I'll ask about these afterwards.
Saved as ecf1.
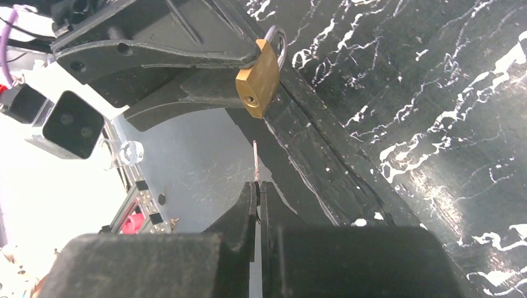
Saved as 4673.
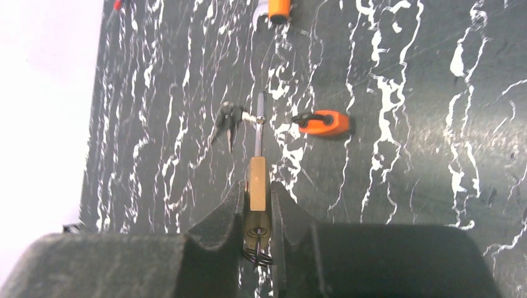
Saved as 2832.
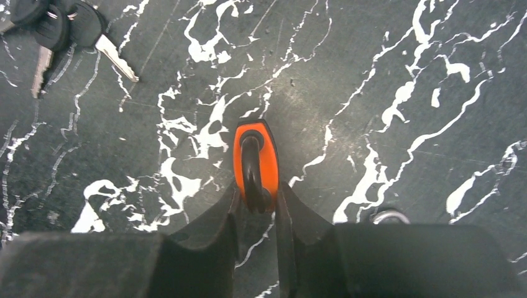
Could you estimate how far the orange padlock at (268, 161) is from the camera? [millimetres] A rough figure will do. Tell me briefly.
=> 128mm.
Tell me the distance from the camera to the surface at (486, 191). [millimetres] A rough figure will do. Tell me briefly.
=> Approximately 169mm.
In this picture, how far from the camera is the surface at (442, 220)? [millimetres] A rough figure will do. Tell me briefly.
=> Approximately 171mm.
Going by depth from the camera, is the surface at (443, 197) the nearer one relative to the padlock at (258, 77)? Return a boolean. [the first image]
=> False
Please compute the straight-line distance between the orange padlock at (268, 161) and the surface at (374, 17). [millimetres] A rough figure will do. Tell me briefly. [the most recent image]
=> Estimated: 107mm.
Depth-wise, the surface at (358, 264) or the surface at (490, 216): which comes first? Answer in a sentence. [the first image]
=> I'd say the surface at (358, 264).
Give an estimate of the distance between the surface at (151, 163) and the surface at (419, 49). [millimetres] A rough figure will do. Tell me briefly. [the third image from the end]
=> Close to 671mm.
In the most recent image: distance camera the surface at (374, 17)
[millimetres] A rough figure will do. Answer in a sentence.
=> The depth is 155mm.
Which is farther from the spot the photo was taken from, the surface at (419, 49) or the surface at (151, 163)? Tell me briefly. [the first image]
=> Looks like the surface at (151, 163).
